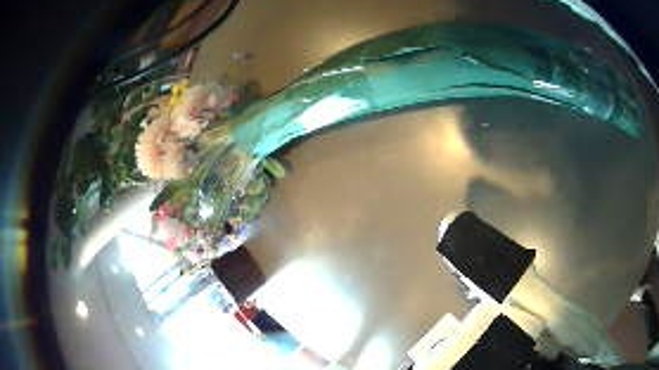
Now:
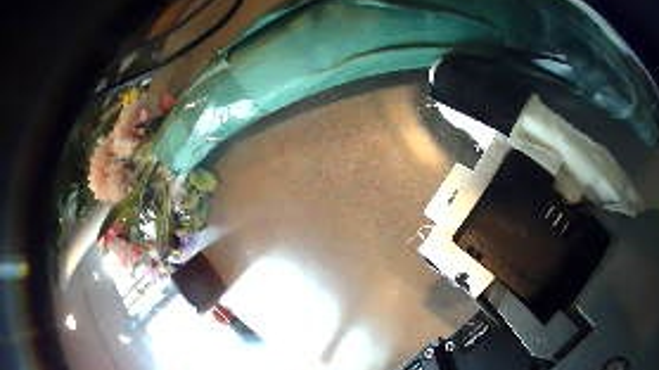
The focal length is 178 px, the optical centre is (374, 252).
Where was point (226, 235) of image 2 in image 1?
[278, 226]
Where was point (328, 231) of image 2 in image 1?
[400, 214]
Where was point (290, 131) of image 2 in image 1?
[375, 130]
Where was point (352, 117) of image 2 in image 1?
[433, 124]
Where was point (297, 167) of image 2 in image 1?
[379, 160]
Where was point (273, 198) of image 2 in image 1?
[348, 186]
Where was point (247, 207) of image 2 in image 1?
[314, 196]
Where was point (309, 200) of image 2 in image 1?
[386, 188]
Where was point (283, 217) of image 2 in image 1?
[355, 203]
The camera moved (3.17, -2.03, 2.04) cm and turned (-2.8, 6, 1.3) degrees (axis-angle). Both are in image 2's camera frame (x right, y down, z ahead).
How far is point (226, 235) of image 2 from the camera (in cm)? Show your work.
Match in image 1: (278, 226)
Lens distortion: too large to triangulate
Depth by eye ~ 17.1 cm
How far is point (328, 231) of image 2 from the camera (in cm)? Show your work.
Match in image 1: (400, 214)
Lens distortion: small
Without the rotation = (400, 214) rotated by (2.8, -6, -1.3) degrees = (380, 205)
Shift in x = 380 - 328 = 52 px
Pixels from centre = 380 - 374 = 6 px
Depth = (focal length * move right - pixels from centre * move ahead) / shift = (178 * 3.17 - 6 * 2.04) / 52 = (564.26 - 12.24) / 52 = 552.02 / 52 = 10.6 cm
